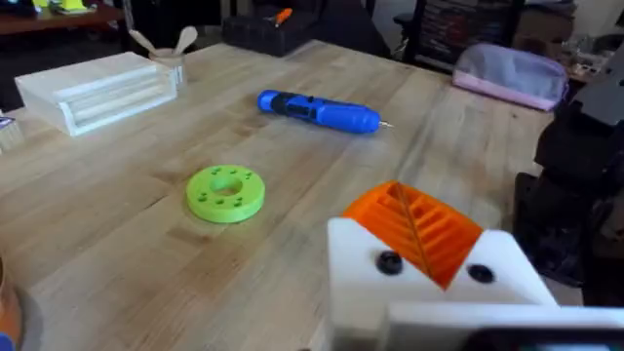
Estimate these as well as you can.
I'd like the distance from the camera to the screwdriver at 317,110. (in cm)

56.9 cm

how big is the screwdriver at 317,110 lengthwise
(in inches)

8.1 in

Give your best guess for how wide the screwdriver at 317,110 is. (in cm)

4.3 cm

